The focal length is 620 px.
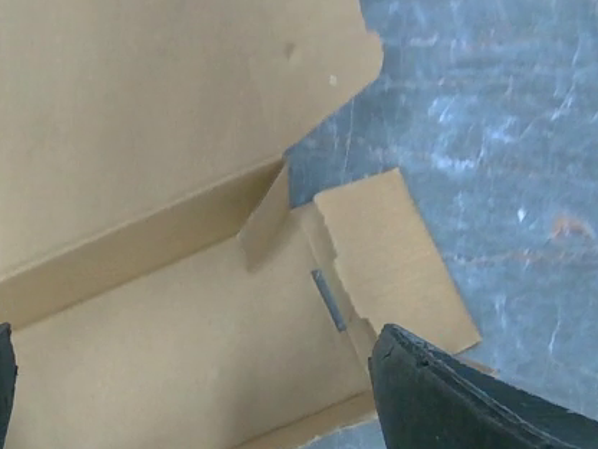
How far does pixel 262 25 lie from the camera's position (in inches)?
8.71

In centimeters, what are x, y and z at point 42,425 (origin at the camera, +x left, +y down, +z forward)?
(11.5, 9.0, 25.9)

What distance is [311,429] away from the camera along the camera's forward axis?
0.26 meters

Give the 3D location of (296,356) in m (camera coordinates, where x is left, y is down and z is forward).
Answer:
(0.002, 0.059, 0.280)

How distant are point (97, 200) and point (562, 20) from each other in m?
0.25

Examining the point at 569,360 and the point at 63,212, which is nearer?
the point at 63,212

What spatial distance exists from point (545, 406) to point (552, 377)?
20.8 cm

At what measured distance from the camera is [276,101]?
8.59 inches

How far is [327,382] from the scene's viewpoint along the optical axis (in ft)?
0.92

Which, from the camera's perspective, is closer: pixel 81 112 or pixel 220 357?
pixel 81 112

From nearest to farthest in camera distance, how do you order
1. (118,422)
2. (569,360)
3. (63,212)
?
(63,212) < (118,422) < (569,360)

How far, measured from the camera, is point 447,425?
0.352ft

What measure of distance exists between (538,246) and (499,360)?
0.06 meters

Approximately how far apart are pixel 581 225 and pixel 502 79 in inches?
3.08

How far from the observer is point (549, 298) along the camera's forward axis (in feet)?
0.98

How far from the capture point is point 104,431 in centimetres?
26.2

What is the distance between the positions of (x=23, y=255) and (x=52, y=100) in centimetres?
5.3

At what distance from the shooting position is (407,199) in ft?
0.89

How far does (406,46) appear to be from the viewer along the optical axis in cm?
32.3

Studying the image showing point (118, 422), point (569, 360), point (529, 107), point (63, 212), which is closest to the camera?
point (63, 212)

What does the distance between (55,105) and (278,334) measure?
5.53 inches

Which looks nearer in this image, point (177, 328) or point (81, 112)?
point (81, 112)

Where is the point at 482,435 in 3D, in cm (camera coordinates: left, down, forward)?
(-2.7, 3.1, 9.5)
